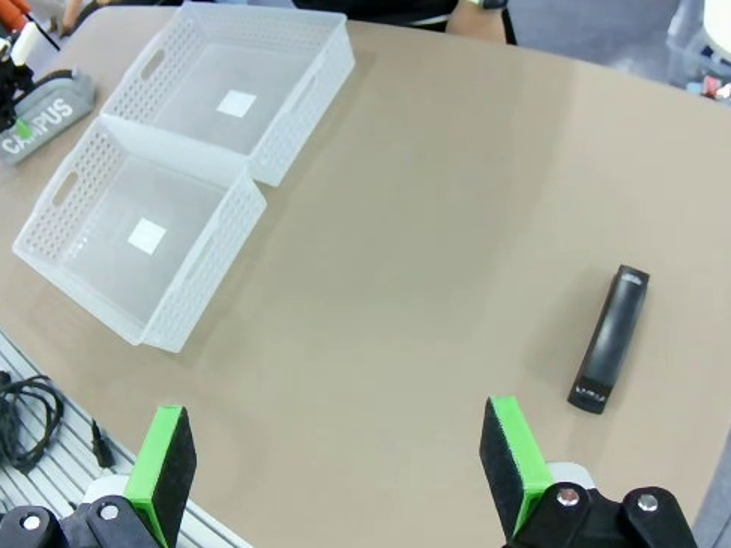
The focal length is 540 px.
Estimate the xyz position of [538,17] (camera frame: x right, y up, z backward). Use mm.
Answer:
(648, 935, -1788)

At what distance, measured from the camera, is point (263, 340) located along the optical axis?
0.532 meters

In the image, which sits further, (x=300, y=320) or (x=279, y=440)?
(x=300, y=320)

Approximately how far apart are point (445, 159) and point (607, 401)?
11.41 inches

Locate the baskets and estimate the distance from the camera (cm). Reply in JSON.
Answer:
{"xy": [201, 272], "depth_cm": 53.5}

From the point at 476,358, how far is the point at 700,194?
0.891ft

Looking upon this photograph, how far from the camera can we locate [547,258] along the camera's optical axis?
1.577ft

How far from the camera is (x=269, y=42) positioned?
0.680 m

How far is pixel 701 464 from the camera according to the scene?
37.1cm

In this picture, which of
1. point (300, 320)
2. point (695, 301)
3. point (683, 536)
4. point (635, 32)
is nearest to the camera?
point (683, 536)

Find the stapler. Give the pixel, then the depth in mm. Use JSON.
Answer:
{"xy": [608, 335], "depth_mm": 390}

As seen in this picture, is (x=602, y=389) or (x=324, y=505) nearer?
(x=602, y=389)

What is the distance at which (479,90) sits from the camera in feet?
1.879

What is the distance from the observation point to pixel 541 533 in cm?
9.4

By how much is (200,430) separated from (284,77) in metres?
0.443

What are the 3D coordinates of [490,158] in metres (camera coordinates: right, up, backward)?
(0.128, 0.117, -0.538)

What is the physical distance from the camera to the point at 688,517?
357 millimetres

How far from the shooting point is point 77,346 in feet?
1.981

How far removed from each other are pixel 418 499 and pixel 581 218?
0.291m
